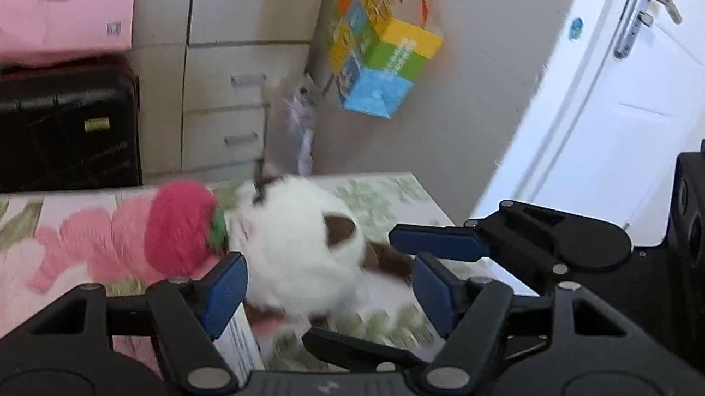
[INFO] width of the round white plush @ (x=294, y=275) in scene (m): 0.071
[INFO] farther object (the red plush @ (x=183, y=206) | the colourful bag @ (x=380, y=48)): colourful bag
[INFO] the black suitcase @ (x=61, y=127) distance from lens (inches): 23.7
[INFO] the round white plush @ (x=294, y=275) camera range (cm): 19.6
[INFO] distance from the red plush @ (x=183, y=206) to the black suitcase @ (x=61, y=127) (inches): 21.9
